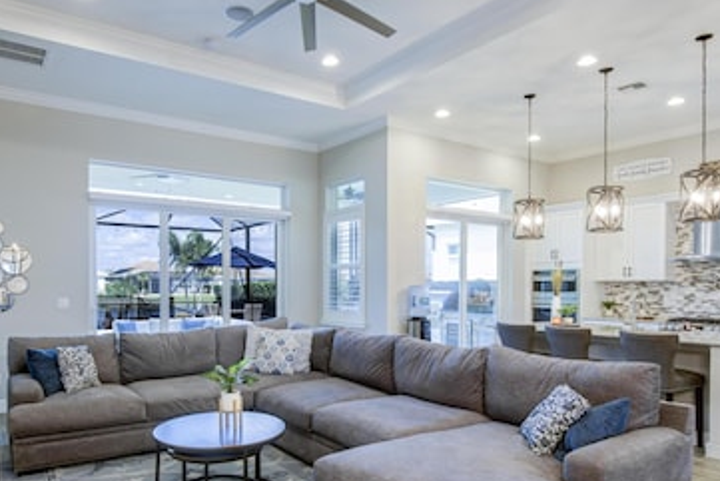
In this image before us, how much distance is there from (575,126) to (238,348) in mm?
4925

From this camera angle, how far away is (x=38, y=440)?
134 inches

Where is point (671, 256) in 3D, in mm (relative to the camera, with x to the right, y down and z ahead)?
(3955, 259, 7178)

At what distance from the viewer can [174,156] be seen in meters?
6.34

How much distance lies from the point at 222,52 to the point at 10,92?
2.25 meters

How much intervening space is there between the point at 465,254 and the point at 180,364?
4.32 meters

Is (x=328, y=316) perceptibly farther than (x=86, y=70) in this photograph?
Yes

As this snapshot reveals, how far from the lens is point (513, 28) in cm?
443

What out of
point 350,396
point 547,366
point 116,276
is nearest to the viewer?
point 547,366

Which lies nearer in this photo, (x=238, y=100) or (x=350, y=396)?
(x=350, y=396)

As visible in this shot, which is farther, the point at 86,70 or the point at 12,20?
the point at 86,70

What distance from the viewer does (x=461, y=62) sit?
4.98 m

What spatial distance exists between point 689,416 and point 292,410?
2.50 meters

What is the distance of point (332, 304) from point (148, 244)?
2.56m

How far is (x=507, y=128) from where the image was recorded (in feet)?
23.0

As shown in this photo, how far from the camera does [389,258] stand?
6.42 m

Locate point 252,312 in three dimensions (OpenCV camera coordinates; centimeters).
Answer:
(-147, 99, 697)

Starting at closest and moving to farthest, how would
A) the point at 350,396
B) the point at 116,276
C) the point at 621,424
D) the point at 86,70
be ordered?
the point at 621,424, the point at 350,396, the point at 86,70, the point at 116,276

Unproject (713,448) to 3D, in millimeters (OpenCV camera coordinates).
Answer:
(2766, 1661, 4271)

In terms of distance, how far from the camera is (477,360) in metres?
3.67

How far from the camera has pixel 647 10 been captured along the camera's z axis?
4.18 metres

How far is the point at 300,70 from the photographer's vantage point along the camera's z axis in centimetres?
560

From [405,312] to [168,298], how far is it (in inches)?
115
